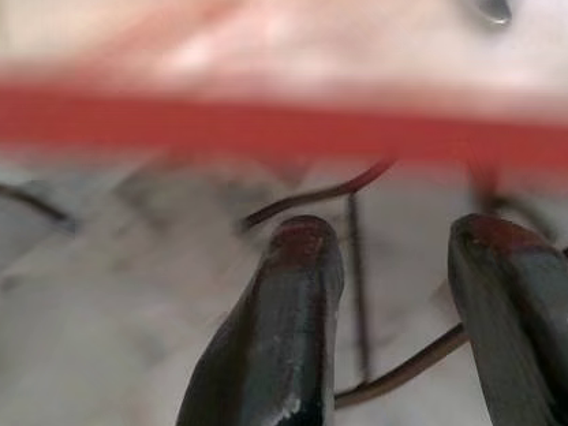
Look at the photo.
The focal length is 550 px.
Question: What depth would a depth sensor at the camera report for the spot at (130,256), in cm? Round it.
Answer: The depth is 99 centimeters.

Question: Tell me the distance from the viewpoint to the spot at (18,357). Give it in cm. Round it.
Answer: Maybe 88 centimeters.

Question: Which object has the greater depth, the spot at (550,288) or the spot at (115,372)?
Answer: I'd go with the spot at (115,372).

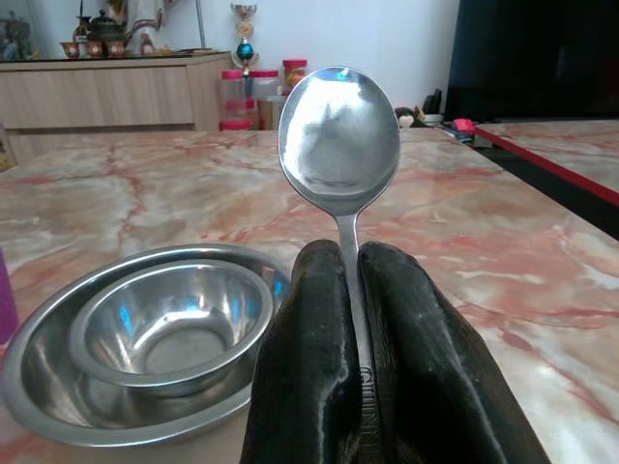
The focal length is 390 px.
Question: What depth would a depth sensor at the camera report for the spot at (612,311), in cm? Round it.
Answer: The depth is 31 centimeters.

Question: Tell me the distance from the viewpoint to the spot at (155,40). Give it in cm. Round it.
Answer: Maybe 127 centimeters.

Question: Which object has the greater depth, the spot at (258,191) or the spot at (368,409)?
Answer: I'd go with the spot at (258,191).

